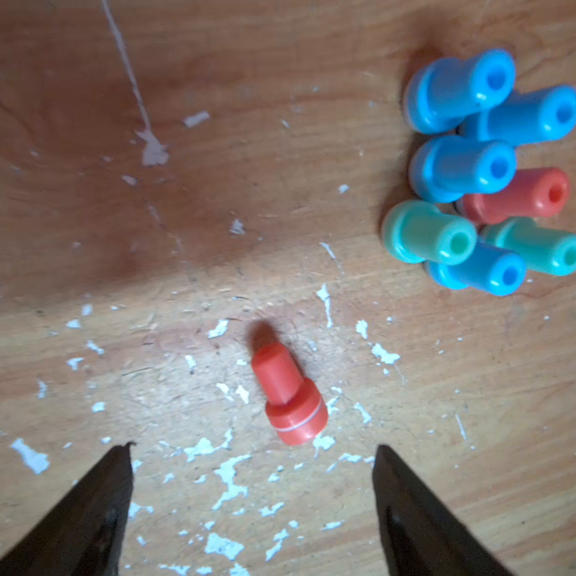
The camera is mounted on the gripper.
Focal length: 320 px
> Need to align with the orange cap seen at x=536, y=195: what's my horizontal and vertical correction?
Before approaching the orange cap seen at x=536, y=195, the arm must first move 10.9 centimeters to the right and 5.9 centimeters up.
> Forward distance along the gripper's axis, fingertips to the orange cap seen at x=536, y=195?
Counting only the direction the gripper points, the orange cap seen at x=536, y=195 is ahead of the jaw tips by 6.0 centimeters.
